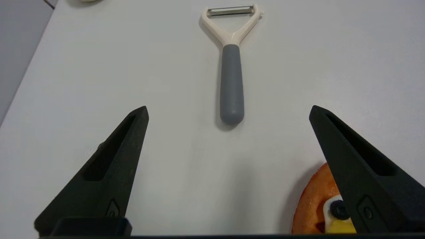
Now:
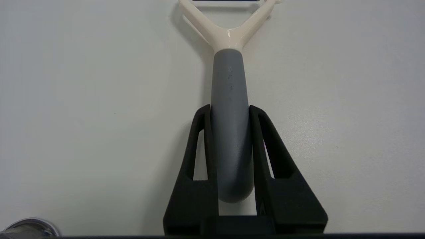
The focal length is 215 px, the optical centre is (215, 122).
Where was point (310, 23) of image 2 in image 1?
[280, 23]
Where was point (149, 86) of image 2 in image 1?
[178, 69]
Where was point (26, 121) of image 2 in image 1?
[113, 91]
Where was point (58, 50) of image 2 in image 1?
[126, 50]
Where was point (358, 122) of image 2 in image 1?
[306, 86]
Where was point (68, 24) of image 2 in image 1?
[130, 34]
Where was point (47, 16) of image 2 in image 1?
[118, 30]
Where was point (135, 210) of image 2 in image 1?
[172, 136]
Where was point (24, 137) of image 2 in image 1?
[112, 99]
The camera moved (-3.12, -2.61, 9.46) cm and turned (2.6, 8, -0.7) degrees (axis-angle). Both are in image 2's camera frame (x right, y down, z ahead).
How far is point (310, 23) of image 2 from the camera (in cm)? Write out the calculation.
Match in image 1: (280, 23)
Lens distortion: small
With the camera's turn undone = (280, 23) rotated by (-2.6, -8, 0.7) degrees = (249, 38)
Parallax in x = 249 - 310 = -61 px
Pixels from centre = 249 - 215 = 34 px
Depth = (focal length · move right - pixels from centre · move ahead) / parallax = (215 · (-3.12) - 34 · 9.46) / (-61) = (-670.8 - 321.64) / (-61) = -992.44 / (-61) = 16.3 cm
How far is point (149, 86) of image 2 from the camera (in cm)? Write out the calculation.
Match in image 1: (178, 69)
Lens distortion: small
With the camera's turn undone = (178, 69) rotated by (-2.6, -8, 0.7) degrees = (147, 77)
Parallax in y = 77 - 86 = -9 px, too small to triangulate
Depth ≈ 14.4 cm
